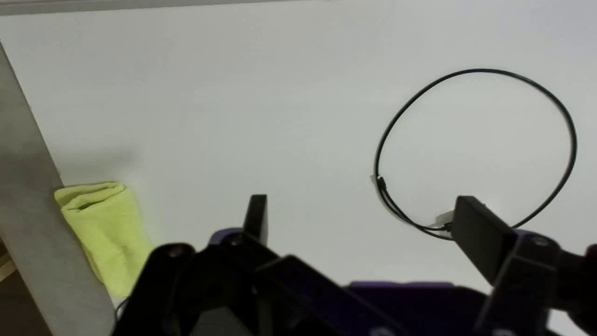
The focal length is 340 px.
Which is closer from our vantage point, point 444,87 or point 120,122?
point 444,87

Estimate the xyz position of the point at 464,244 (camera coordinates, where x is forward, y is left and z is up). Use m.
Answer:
(0.150, -0.072, -0.033)

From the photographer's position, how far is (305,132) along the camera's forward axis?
46.3 centimetres

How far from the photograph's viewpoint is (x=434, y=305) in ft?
0.29

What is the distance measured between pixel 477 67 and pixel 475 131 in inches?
3.20

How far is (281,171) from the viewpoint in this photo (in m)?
0.50

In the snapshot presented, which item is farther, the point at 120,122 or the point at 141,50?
the point at 120,122

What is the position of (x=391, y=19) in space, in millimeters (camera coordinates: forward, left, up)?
(390, -104, 170)

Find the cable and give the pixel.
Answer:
[482,70]

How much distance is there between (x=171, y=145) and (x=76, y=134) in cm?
13.9

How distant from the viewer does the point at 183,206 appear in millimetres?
540

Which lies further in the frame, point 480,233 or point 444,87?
point 444,87

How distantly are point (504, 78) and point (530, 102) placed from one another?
1.91 inches

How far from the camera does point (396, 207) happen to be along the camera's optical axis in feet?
1.65

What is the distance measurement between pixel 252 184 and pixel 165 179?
5.22 inches

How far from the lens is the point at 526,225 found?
501 mm

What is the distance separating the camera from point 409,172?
0.48 meters

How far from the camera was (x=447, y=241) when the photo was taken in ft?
1.73
